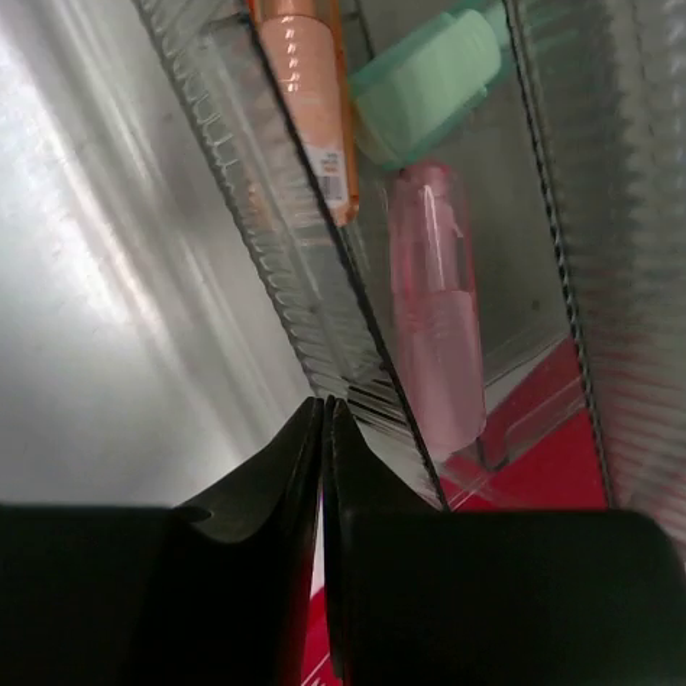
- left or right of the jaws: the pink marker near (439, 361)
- Right.
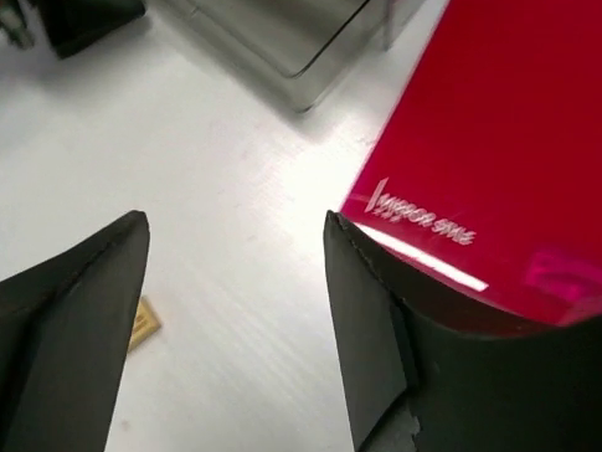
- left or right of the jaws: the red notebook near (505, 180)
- Right.
